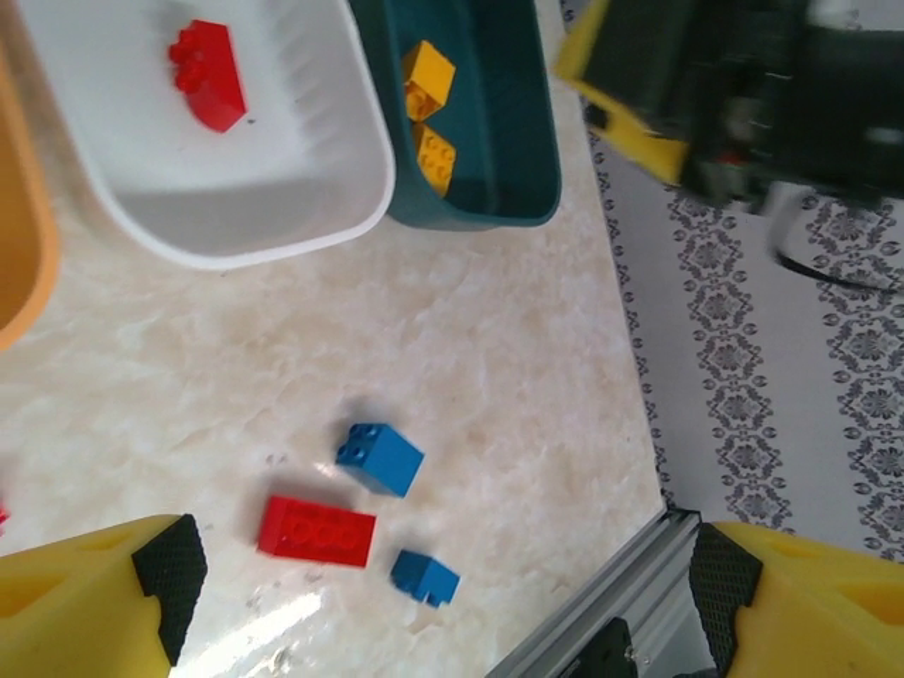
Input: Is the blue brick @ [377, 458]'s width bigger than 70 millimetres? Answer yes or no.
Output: no
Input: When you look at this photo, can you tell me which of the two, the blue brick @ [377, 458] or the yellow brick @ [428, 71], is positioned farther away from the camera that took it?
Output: the yellow brick
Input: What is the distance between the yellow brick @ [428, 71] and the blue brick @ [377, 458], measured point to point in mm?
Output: 275 millimetres
